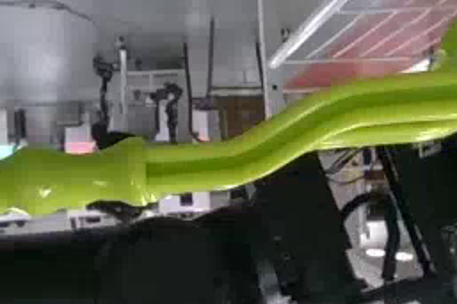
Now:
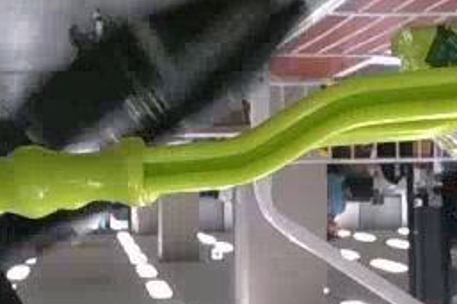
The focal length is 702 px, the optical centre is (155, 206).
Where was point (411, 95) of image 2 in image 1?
moved
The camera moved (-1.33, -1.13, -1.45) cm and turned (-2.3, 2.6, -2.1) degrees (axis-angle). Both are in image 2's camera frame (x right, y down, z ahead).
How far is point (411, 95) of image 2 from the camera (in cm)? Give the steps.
Same point in image 1: it moved, so can't triangulate
Estimated depth ≈ 13.9 cm
